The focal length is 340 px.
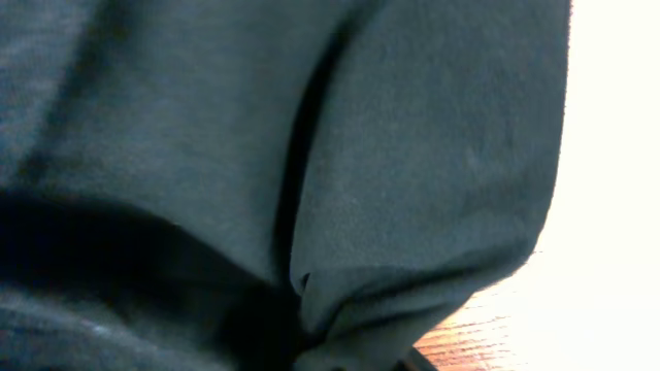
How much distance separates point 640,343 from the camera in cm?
10.4

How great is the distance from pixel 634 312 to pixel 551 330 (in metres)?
0.025

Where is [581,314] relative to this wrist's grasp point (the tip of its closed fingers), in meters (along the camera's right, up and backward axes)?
(0.079, -0.006, -0.008)

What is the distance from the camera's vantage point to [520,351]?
0.346ft

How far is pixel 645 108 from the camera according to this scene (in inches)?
3.70

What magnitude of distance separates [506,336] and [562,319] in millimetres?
18

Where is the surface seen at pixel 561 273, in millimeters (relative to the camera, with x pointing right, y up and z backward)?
(70, -27, -101)

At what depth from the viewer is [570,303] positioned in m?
0.102

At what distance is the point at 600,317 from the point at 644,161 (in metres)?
0.049

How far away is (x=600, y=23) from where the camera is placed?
9.1cm

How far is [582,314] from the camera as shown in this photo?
0.337 ft

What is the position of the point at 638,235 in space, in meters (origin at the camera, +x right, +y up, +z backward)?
(0.092, -0.015, -0.099)

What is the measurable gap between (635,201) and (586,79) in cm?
3.9

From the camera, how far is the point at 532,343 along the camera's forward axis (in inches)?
4.13

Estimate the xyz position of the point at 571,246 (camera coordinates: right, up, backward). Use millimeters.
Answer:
(72, -18, -100)

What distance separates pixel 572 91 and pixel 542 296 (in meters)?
0.061

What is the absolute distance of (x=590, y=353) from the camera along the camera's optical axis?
0.105 meters

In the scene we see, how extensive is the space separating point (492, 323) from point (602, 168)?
56mm

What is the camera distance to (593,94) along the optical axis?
0.306ft
